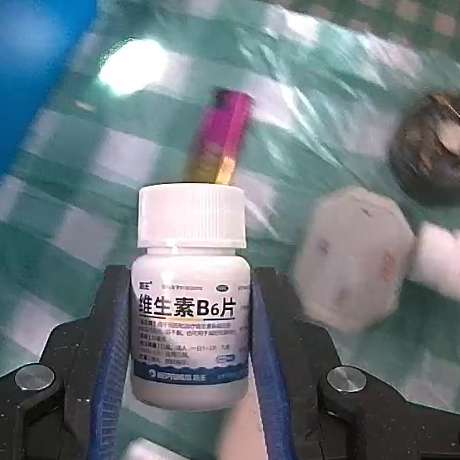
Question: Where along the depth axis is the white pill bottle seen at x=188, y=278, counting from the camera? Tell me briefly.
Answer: Approximately 10.3 centimetres.

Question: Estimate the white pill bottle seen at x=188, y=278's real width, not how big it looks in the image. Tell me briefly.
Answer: Maybe 2.5 centimetres.

